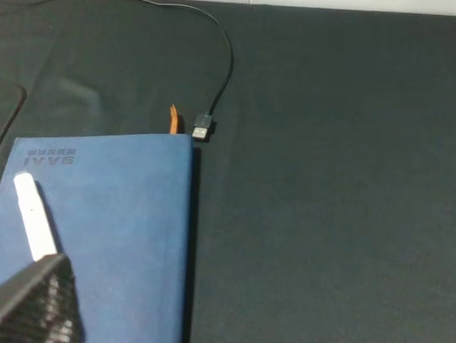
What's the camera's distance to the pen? Approx. 39.4 centimetres.
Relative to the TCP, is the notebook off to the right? No.
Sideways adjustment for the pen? 16.9 centimetres left.
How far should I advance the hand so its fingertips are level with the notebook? Approx. 23.6 centimetres.
